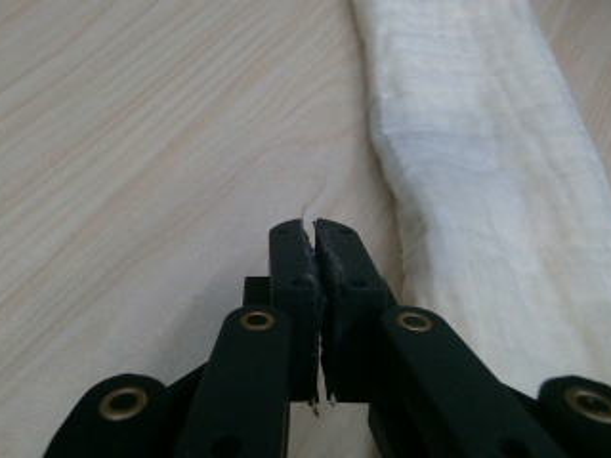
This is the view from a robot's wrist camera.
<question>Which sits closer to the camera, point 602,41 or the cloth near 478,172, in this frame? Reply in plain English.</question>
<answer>Of point 602,41 and the cloth near 478,172, the one in front from the camera's view is the cloth near 478,172.</answer>
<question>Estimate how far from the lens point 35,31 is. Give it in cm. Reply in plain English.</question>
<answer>Point 35,31 sits 18 cm from the camera.</answer>
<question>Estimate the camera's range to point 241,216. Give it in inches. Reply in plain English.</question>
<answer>From the viewpoint of this photo, point 241,216 is 6 in away.</answer>
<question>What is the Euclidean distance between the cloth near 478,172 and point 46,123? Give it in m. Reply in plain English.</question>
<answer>distance from the cloth near 478,172 to point 46,123 is roughly 0.17 m</answer>
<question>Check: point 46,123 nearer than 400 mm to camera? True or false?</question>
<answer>true</answer>
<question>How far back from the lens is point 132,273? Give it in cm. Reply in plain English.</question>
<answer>In camera coordinates, point 132,273 has a depth of 13 cm.</answer>
